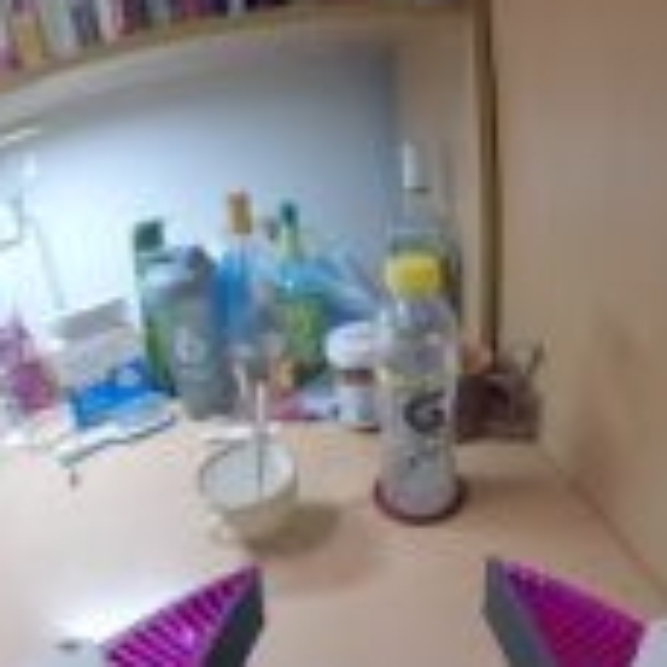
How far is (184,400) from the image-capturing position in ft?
2.196

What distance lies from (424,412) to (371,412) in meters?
0.188

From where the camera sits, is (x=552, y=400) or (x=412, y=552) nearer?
(x=412, y=552)

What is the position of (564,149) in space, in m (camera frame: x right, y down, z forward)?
(0.199, -0.166, 0.397)

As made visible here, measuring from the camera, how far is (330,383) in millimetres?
708

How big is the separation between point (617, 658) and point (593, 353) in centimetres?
38.6

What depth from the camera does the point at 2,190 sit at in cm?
73.9

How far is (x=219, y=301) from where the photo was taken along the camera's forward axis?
66.8 centimetres

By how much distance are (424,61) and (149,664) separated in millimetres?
702

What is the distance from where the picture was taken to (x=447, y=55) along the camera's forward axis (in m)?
0.538

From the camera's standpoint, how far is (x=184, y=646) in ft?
0.312

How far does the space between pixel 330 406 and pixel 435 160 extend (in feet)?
1.160

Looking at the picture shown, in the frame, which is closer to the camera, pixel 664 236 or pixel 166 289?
pixel 664 236

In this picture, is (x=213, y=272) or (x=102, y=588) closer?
(x=102, y=588)

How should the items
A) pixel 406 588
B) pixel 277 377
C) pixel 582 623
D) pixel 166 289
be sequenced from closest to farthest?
pixel 582 623, pixel 406 588, pixel 166 289, pixel 277 377

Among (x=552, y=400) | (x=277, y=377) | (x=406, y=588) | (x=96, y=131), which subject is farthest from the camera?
(x=96, y=131)

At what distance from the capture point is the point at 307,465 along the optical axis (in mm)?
563

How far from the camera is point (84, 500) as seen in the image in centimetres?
52.8

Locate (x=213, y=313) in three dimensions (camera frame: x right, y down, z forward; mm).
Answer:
(-151, -27, 632)

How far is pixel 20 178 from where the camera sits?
2.433 ft

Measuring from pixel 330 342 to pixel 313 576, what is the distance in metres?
0.278

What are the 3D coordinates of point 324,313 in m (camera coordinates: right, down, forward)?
(-0.013, -0.029, 0.708)

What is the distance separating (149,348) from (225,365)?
5.45 inches
